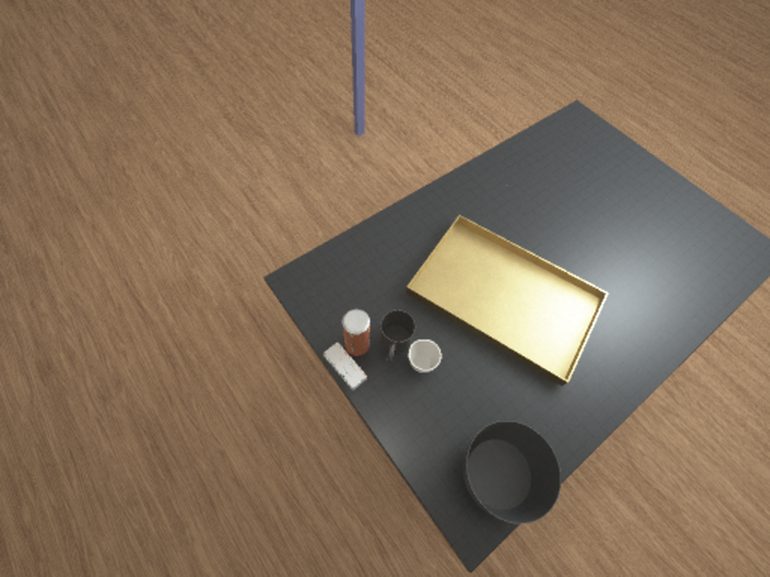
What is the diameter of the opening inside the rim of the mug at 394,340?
about 69 mm

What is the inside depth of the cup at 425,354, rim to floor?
about 52 mm

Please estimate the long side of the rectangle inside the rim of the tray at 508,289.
about 392 mm

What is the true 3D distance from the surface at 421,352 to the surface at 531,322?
about 270 mm

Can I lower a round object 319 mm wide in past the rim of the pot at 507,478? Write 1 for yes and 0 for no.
0

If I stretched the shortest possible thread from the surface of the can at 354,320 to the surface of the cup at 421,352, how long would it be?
about 87 mm

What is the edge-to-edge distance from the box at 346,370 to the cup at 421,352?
about 93 mm

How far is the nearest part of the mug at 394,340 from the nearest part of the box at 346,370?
about 54 mm

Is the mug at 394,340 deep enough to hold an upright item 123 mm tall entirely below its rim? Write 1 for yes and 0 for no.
0

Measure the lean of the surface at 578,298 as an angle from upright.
about 89 degrees

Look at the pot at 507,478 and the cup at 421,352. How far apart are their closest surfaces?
about 146 mm

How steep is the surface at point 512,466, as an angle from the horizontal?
about 0 degrees

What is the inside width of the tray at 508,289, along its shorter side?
about 250 mm

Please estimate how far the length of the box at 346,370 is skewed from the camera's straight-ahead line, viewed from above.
about 45 degrees

